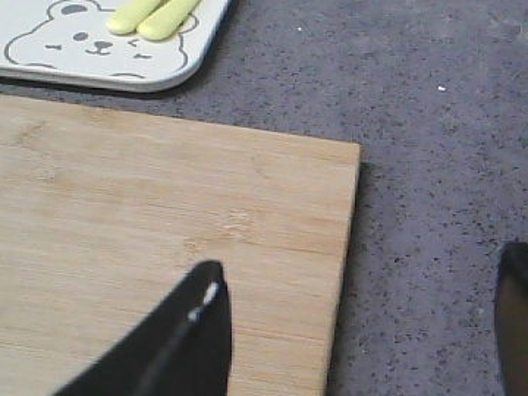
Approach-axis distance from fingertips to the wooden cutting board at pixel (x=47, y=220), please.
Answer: 19.7 cm
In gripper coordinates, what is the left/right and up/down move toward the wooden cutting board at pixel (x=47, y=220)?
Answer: left: 14.6 cm and down: 9.5 cm
